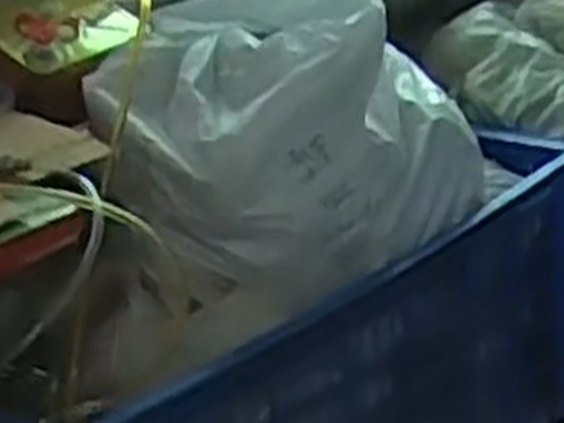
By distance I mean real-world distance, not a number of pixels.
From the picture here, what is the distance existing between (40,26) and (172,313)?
18.60 inches

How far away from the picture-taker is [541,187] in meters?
1.77

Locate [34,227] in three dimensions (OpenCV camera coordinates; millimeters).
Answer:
(-265, 18, 1253)

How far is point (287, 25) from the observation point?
1537mm

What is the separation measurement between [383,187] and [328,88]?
0.15 meters

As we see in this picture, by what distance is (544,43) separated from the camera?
2.06m

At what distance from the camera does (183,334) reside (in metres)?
1.48

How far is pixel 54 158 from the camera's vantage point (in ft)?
4.49

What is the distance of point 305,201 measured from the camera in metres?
1.49

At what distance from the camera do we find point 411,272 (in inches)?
61.58

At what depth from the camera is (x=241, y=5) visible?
1.59 m

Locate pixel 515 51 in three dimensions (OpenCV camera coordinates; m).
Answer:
(0.410, -0.279, 2.051)

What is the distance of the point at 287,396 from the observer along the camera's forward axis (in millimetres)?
1450

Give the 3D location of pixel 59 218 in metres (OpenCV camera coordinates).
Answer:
(-0.242, 0.008, 1.271)

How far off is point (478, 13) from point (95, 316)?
3.313ft
